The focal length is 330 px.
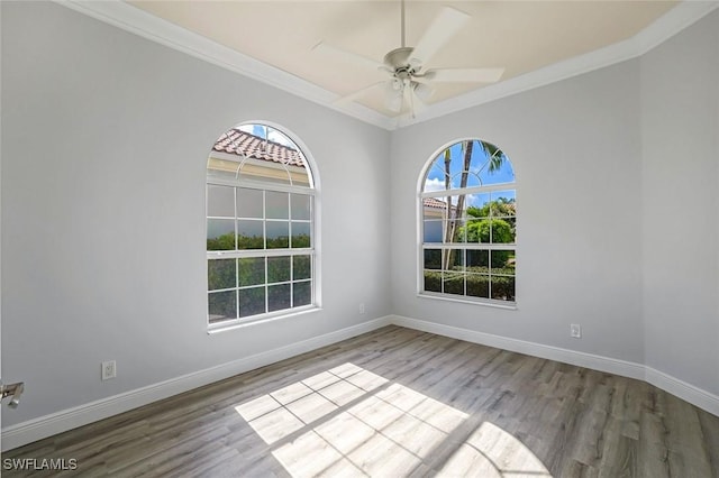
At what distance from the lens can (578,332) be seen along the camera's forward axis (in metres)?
3.11

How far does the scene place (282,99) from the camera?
3328 millimetres

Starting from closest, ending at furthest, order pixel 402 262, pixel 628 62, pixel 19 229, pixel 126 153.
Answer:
pixel 19 229, pixel 126 153, pixel 628 62, pixel 402 262

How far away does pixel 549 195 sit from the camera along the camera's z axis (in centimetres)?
326

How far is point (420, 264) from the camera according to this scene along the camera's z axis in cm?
434

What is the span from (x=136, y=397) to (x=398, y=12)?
338cm

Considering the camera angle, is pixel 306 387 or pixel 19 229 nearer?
pixel 19 229

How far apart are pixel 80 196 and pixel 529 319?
13.0 feet

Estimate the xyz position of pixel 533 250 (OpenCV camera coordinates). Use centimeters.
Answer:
(178, 12, 338)

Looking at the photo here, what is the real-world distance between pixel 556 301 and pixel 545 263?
0.38 meters

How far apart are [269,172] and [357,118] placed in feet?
4.76

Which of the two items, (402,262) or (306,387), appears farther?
(402,262)

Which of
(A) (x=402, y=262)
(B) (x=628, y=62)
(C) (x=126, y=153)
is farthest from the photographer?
(A) (x=402, y=262)

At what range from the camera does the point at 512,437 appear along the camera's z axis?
6.63 ft

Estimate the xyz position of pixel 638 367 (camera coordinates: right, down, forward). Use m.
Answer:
(2.37, 1.09, 2.80)

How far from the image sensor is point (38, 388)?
6.65 ft

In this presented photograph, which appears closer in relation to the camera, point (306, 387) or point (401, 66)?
point (401, 66)

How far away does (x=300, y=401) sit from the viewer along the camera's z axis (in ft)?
8.16

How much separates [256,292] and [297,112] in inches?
74.6

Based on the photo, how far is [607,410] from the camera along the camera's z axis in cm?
231

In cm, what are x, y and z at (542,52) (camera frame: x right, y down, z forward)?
(162, -166, 293)

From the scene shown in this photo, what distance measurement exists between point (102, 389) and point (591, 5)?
4.33 m

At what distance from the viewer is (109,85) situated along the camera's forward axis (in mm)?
2305
